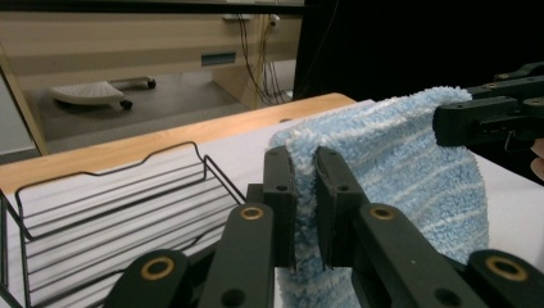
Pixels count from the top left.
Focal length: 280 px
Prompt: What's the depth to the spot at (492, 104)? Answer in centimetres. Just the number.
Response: 14.6

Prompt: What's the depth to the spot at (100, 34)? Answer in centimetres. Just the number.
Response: 115.8

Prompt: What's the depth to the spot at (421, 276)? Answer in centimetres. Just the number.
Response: 4.9

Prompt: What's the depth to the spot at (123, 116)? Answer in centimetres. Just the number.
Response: 162.6

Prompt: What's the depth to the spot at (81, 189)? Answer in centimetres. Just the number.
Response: 34.8

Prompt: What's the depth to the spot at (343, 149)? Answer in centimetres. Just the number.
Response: 11.1

